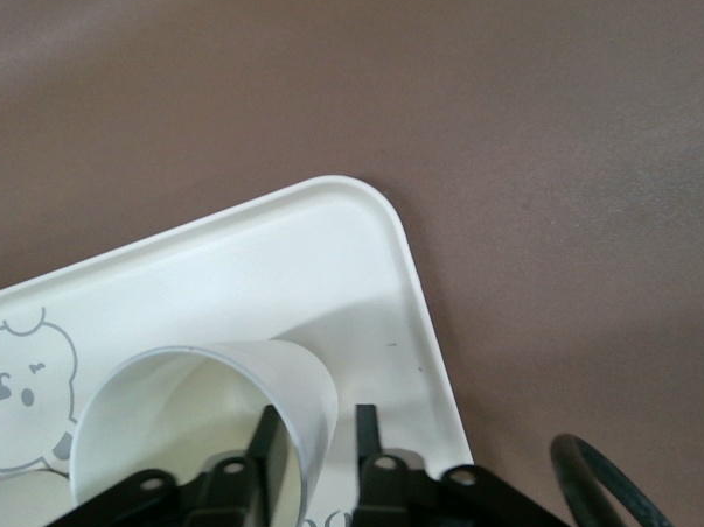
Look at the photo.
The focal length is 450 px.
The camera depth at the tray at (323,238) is 20.5 cm.
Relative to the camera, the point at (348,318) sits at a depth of 20.2 cm.
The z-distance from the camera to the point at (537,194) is 19.3 cm.
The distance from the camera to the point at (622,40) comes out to 18.7 cm.
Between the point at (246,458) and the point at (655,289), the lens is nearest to the point at (246,458).
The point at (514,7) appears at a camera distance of 19.6 cm.
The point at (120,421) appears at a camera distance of 15.9 cm.
